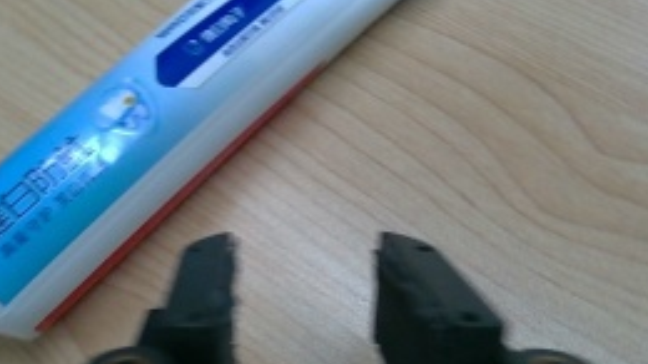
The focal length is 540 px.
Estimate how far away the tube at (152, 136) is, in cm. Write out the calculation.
Real span ≈ 3.7 cm
Edges: (102, 77), (196, 187)
Apparent span = √((196 - 102)² + (187 - 77)²) = 145 px
Depth = focal length × real span / apparent span = 540 × 3.7 / 145 = 13.8 cm
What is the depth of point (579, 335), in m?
0.131
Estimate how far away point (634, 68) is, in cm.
15.8
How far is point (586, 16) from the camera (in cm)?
16.7
